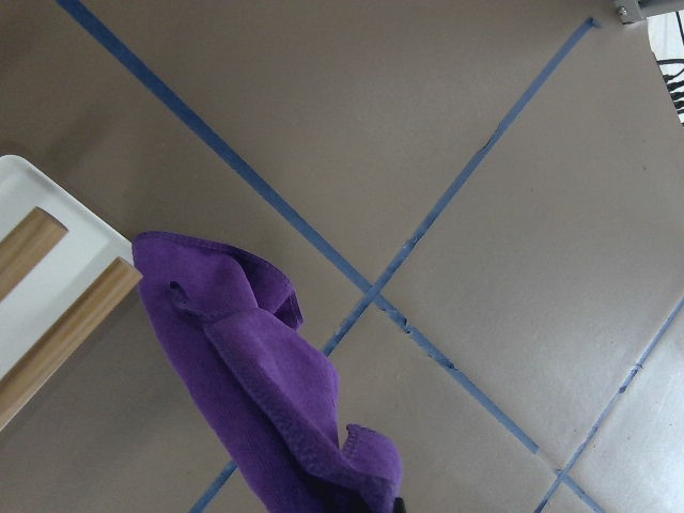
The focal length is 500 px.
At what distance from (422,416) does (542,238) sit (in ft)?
0.720

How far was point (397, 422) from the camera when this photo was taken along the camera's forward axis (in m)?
0.479

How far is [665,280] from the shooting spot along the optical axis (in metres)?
0.637

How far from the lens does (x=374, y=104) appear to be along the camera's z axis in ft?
1.302

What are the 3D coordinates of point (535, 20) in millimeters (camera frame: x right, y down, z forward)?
(176, -218, 452)

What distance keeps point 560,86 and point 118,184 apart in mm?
409

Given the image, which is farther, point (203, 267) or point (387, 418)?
point (387, 418)

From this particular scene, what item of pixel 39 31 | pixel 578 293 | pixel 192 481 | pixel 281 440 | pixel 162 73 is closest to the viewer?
pixel 281 440

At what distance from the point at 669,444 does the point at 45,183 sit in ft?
2.819

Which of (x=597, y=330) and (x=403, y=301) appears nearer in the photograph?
(x=403, y=301)

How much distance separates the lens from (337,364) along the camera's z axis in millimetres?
433

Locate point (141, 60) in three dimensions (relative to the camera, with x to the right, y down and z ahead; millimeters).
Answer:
(-128, -127, 316)

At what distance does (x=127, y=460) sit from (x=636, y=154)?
1.929ft

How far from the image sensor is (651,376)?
67.1 centimetres

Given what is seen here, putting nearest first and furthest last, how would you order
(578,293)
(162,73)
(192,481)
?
(162,73), (192,481), (578,293)

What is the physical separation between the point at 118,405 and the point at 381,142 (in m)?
0.282

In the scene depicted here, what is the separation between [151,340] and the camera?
35.7 centimetres

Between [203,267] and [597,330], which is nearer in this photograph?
[203,267]

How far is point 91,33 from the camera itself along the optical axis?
0.300 metres

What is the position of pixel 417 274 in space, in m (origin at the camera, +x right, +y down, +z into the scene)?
(0.068, 0.013, 0.452)

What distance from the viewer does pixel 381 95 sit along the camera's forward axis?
398 millimetres

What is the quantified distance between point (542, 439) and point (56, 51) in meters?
0.606

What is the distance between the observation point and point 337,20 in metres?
0.368
